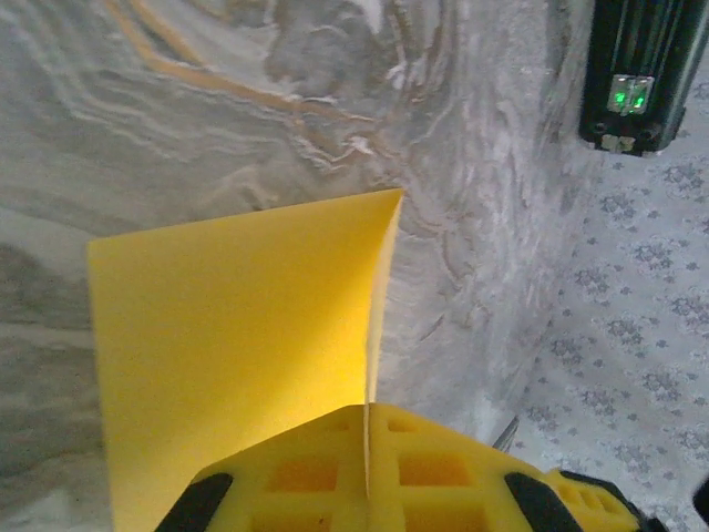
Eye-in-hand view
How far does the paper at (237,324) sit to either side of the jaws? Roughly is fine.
Should be 3 centimeters to the left.
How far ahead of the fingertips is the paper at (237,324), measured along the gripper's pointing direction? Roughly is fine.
The paper at (237,324) is 1 centimeter ahead.
